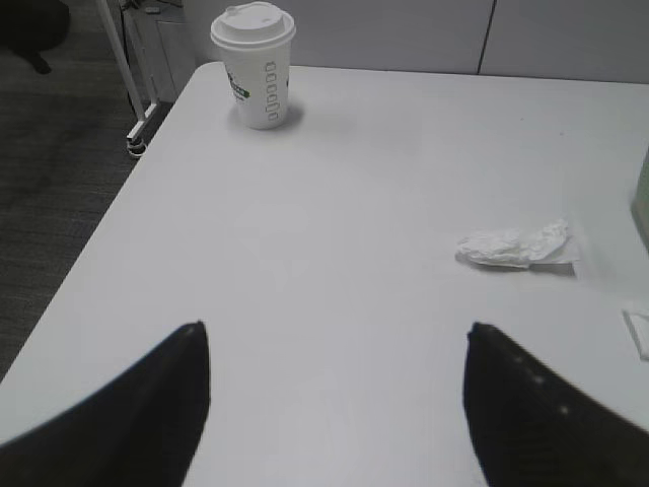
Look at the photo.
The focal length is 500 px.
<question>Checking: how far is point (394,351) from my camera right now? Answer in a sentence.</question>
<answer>It's about 0.39 m away.</answer>
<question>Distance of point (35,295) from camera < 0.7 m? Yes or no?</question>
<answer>No</answer>
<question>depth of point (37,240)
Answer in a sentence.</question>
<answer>I'd say 1.48 m.</answer>
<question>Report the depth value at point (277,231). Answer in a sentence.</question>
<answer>Its depth is about 0.48 m.</answer>
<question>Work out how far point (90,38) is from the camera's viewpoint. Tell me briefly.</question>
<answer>Depth: 2.39 m.</answer>
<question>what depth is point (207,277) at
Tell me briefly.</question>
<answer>Maybe 0.44 m.</answer>
